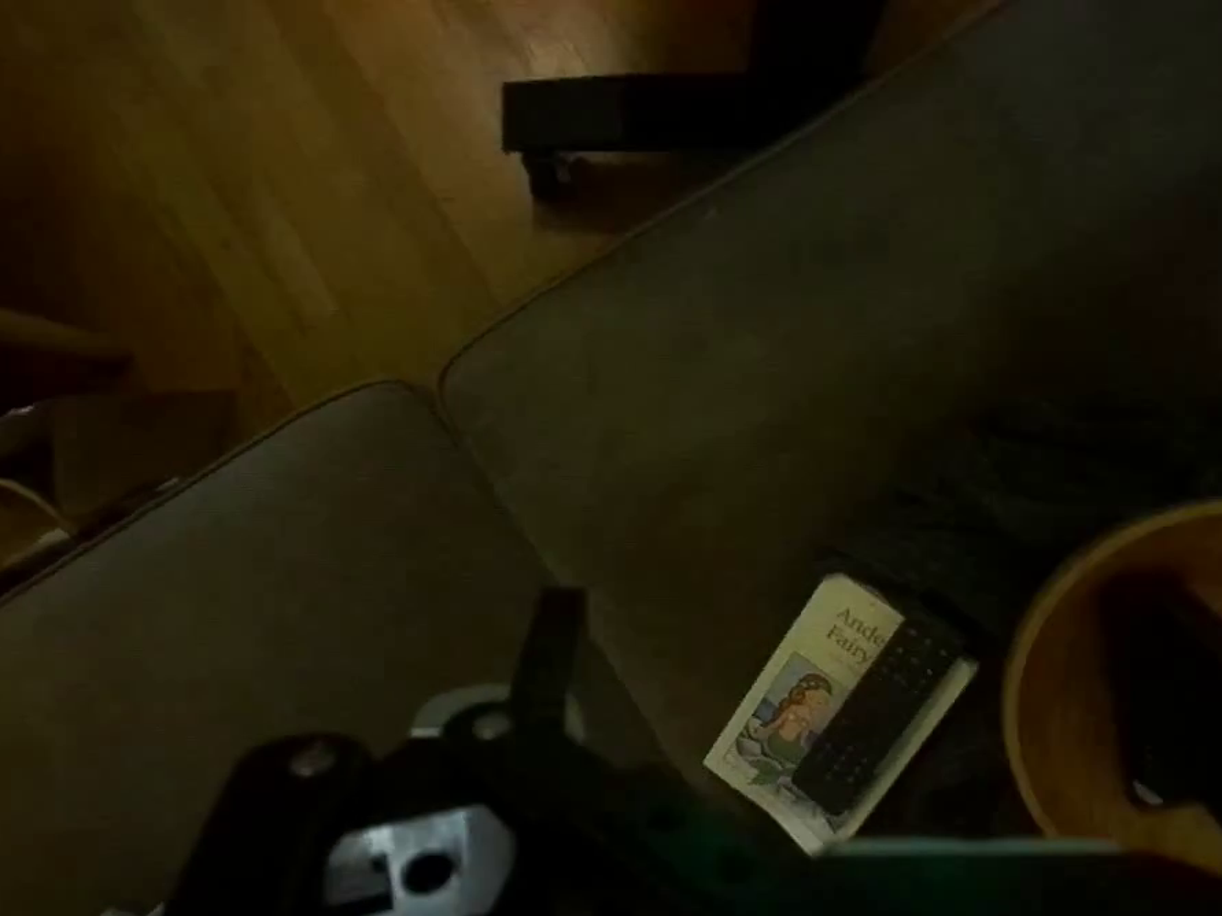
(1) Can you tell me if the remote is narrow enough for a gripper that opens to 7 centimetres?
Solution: Yes.
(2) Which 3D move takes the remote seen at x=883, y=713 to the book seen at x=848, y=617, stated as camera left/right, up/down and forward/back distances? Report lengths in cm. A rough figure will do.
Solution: left 2, up 7 and forward 1
